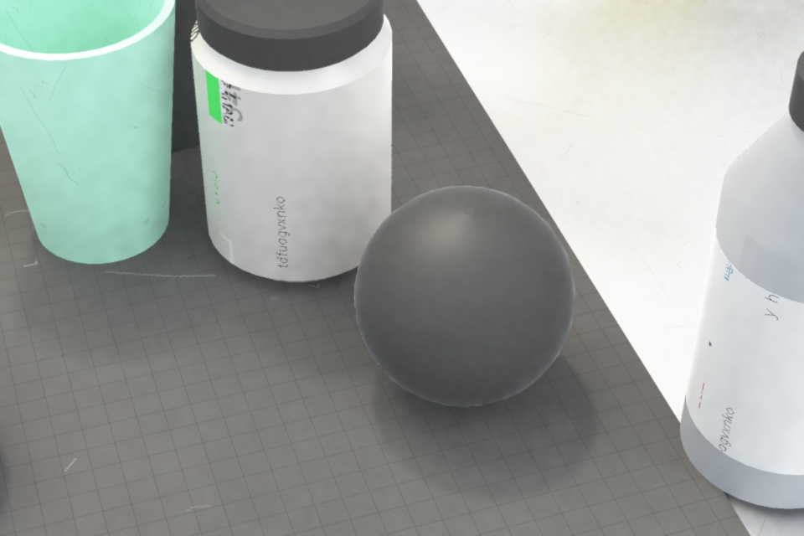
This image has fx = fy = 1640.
[request] Check whether the distance from the camera to the ball seen at <464, 296> is below 20 centimeters. Answer yes or no.
[reply] No
[request] How far are the ball seen at <464, 296> and the spot at pixel <344, 148> from each other? [centimeters]
[reply] 7.5 centimeters
[request] Estimate the distance that separates the spot at pixel <680, 358> and the spot at pixel <773, 393>. [centimeters]
[reply] 7.9 centimeters
[request] Looking from the camera, how much further away is the spot at pixel <317, 310> than the spot at pixel <773, 393>? [centimeters]
[reply] 9.0 centimeters
[request] What distance separates the spot at pixel <314, 219> from the camera? [centimeters]
[reply] 52.4 centimeters
[request] Estimate depth: the spot at pixel <344, 148>. [centimeters]
[reply] 51.1 centimeters
[request] Compute the depth of the spot at pixel <680, 358> in camera coordinates. [centimeters]
[reply] 52.7 centimeters
